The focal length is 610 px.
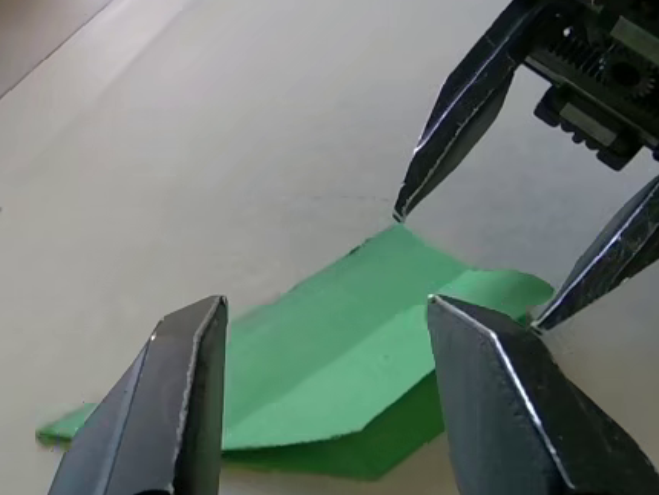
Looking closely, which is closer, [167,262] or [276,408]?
[276,408]

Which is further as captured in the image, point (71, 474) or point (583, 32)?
point (583, 32)

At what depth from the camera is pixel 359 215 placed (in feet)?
0.796

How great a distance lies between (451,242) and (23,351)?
0.520 feet

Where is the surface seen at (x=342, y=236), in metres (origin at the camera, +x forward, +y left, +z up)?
(0.234, -0.005, 0.004)

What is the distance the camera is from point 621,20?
162mm

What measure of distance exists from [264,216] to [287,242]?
0.061 feet

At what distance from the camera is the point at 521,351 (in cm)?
7.6

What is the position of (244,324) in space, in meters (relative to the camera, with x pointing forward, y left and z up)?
(0.206, 0.030, -0.026)

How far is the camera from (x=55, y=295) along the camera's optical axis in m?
0.219

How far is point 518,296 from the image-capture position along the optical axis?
0.639 feet

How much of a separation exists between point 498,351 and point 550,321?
4.19 inches

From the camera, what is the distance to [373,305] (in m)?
0.204

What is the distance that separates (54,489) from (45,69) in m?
0.349

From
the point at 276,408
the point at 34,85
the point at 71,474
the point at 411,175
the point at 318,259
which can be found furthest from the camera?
the point at 34,85

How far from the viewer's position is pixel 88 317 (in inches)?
8.30

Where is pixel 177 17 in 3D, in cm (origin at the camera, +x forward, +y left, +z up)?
(38.8, 9.8, 14.8)

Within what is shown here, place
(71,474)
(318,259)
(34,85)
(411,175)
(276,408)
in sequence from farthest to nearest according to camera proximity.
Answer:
(34,85) > (318,259) > (411,175) > (276,408) > (71,474)

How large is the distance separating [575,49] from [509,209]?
0.071m

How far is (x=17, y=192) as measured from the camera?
0.871 ft

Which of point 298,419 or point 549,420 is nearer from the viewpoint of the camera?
point 549,420

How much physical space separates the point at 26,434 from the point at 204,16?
0.964ft

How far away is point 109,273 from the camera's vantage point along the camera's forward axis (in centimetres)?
22.6
